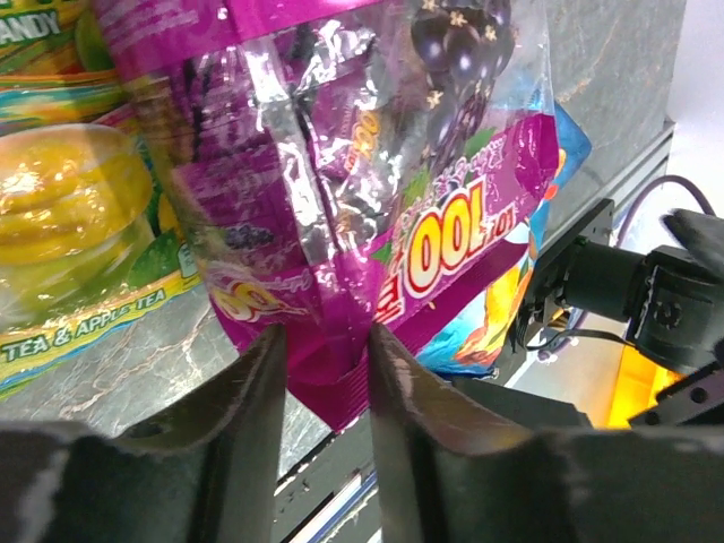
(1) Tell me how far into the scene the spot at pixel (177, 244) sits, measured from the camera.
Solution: About 14.7cm.
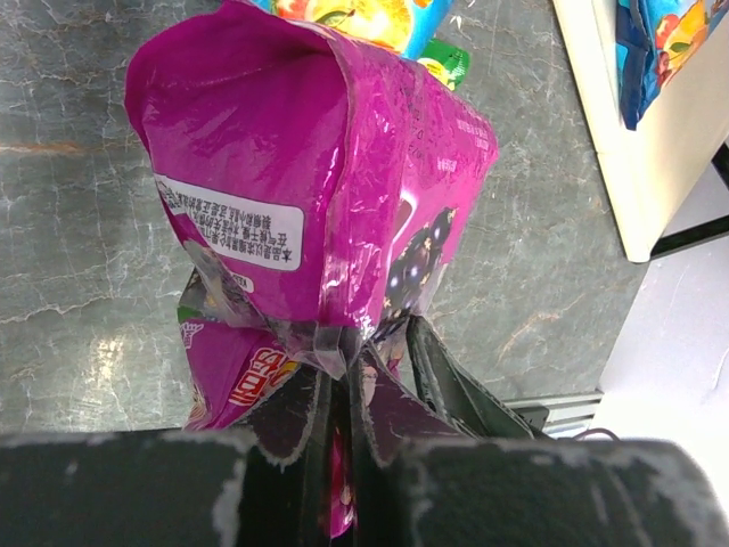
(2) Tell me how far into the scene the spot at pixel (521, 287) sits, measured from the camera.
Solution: About 55.4cm.
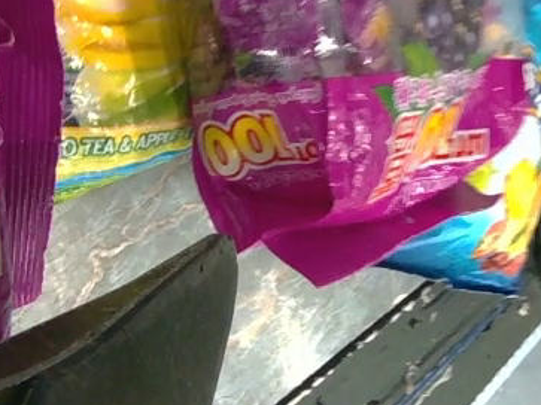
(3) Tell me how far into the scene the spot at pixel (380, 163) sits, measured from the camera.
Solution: About 19.0cm.
